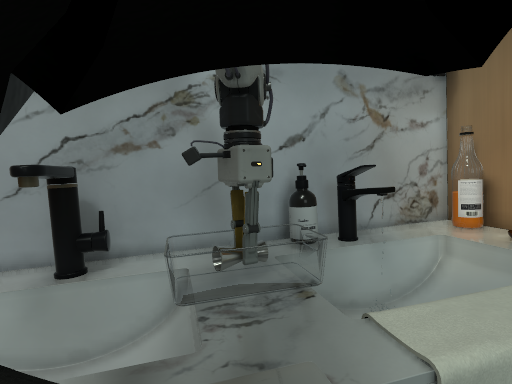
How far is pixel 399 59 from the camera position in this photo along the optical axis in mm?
18

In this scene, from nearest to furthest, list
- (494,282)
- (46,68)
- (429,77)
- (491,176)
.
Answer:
(46,68), (494,282), (491,176), (429,77)

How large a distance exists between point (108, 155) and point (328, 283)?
58.9cm

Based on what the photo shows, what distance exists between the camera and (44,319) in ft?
1.854

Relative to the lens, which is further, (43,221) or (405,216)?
(405,216)

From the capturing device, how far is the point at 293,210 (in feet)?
2.531

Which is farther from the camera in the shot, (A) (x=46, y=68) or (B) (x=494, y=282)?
(B) (x=494, y=282)

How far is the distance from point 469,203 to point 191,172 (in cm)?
74.4

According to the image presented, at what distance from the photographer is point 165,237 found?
76.2 cm

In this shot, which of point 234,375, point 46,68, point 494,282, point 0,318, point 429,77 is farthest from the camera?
point 429,77

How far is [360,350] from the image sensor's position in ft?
1.047

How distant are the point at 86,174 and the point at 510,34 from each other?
3.560ft

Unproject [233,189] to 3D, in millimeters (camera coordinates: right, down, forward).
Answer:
(-40, -4, 554)

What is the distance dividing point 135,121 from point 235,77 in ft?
1.214

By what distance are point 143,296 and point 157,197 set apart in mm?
240

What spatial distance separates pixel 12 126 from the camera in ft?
2.187

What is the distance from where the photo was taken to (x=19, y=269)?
26.93 inches

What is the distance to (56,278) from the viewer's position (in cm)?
60.4

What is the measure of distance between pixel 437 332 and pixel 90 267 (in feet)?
2.138

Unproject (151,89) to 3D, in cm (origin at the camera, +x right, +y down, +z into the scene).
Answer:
(-24.9, -24.4, 73.6)

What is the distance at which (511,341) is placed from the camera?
0.312 metres

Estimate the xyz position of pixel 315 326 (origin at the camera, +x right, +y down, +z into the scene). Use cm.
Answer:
(7.2, 16.2, 37.2)

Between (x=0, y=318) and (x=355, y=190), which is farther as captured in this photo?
(x=355, y=190)
